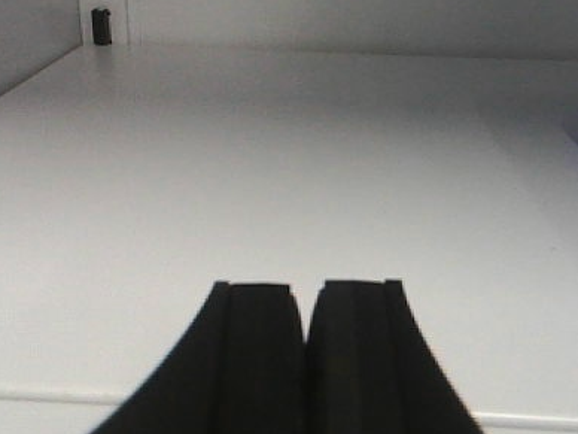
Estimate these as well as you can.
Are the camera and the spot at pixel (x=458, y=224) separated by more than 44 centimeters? No.
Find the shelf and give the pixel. (x=224, y=206)
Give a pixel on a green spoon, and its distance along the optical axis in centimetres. The camera can't see the green spoon from here.
